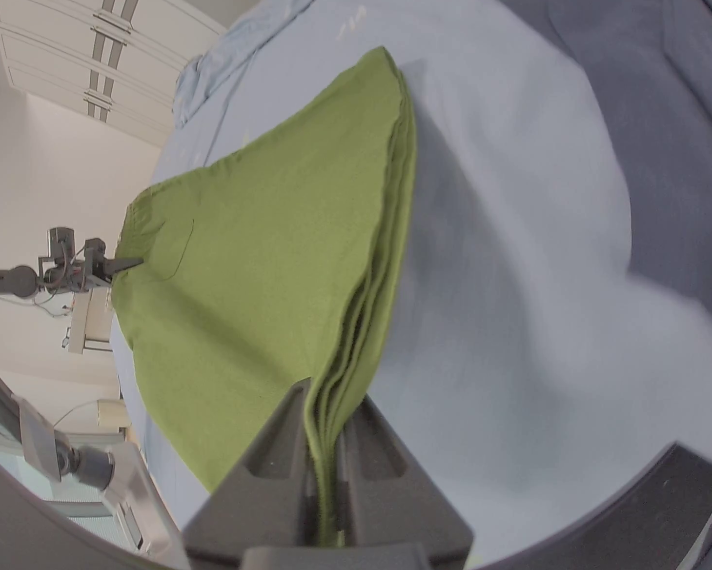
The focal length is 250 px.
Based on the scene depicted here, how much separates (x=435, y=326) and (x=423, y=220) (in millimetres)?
54

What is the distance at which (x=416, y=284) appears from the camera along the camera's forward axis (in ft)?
0.41

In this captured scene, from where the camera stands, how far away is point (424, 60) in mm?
140

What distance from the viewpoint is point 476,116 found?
0.12m

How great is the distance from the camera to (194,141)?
1.578ft

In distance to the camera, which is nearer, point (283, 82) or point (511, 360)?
point (511, 360)

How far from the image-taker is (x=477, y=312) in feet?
0.35

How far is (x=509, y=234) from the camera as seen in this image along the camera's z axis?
4.10 inches

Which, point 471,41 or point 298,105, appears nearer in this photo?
point 471,41

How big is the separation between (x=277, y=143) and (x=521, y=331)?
0.23m

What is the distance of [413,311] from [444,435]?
6.0 centimetres

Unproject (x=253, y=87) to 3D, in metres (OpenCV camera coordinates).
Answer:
(-0.168, -0.336, 0.326)

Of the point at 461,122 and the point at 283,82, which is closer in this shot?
the point at 461,122

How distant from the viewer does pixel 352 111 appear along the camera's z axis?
153 mm

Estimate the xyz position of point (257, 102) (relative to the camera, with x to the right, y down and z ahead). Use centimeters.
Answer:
(-14.0, -26.9, 29.4)

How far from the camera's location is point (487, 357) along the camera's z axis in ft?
0.34

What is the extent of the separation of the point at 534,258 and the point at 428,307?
52 mm

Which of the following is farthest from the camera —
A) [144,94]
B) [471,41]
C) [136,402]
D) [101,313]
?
[101,313]

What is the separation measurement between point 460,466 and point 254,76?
1.852 ft

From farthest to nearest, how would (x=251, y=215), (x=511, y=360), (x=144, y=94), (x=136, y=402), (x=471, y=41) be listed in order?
(x=144, y=94) → (x=136, y=402) → (x=251, y=215) → (x=471, y=41) → (x=511, y=360)

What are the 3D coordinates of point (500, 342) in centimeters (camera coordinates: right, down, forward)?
(6.1, 2.5, 10.0)

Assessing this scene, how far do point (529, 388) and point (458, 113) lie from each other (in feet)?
0.47

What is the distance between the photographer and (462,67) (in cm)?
12.3
